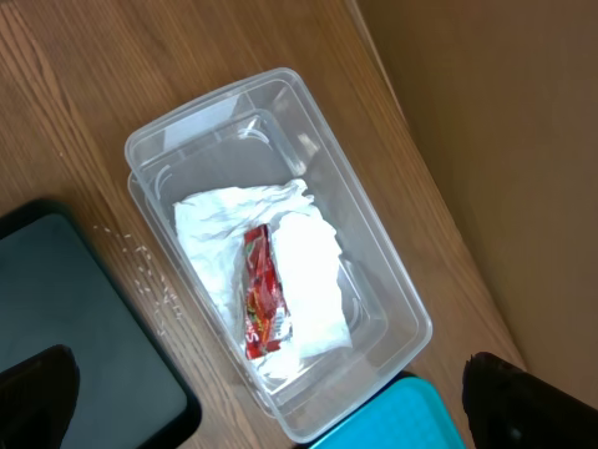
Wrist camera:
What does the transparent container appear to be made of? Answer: Clear plastic
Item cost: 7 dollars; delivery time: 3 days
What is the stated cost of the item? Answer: 7 dollars
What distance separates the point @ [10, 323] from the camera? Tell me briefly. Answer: Close to 36.4 centimeters.
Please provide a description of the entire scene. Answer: A clear, rectangular container rests on a brown surface with a wood grain, holding crumpled white material and a shiny red packet. A dark, flat object with rounded corners lies to the left, and part of a bright blue object is visible at the bottom. Small pale grains are scattered on the surface between the container and the dark object, and black gripper parts appear at the lower edges.
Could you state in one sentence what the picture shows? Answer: The picture shows an open transparent container with a red packet and white crumpled material inside, viewed from above between the parts of a gripper.
